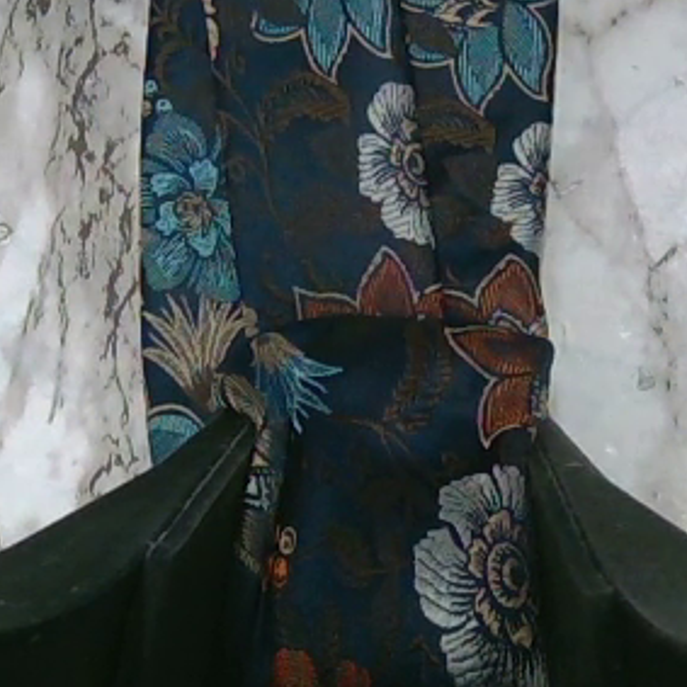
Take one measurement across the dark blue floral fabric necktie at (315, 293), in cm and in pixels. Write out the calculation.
Physical size ≈ 6.5 cm
Endpoints: (146, 289), (539, 300)
Apparent size = sqrt((539 - 146)^2 + (300 - 289)^2) = 393 px
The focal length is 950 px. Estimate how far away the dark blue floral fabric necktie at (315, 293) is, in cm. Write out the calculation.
Depth = focal length * physical size / apparent size = 950 * 6.5 / 393 = 15.7 cm
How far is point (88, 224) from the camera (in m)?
0.164
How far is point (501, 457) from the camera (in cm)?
11.8
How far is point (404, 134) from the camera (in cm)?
15.1
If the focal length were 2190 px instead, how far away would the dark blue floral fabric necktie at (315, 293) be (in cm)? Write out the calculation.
Depth = focal length * physical size / apparent size = 2190 * 6.5 / 393 = 36.2 cm
